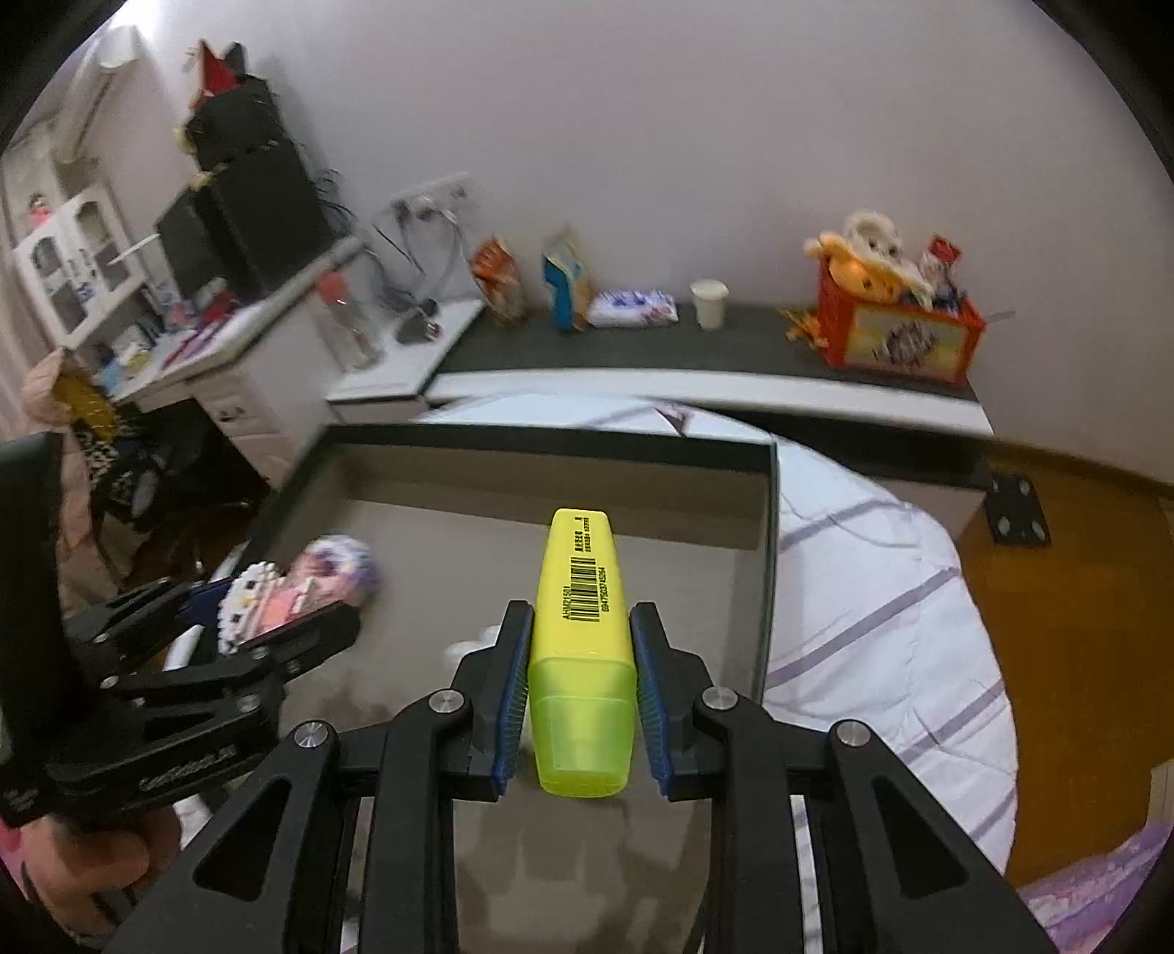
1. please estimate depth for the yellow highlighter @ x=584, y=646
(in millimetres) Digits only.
100
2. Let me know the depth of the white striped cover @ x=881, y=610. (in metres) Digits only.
0.178
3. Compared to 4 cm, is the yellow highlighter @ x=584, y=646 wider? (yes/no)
No.
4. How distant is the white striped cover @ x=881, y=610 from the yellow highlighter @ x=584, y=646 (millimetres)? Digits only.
165
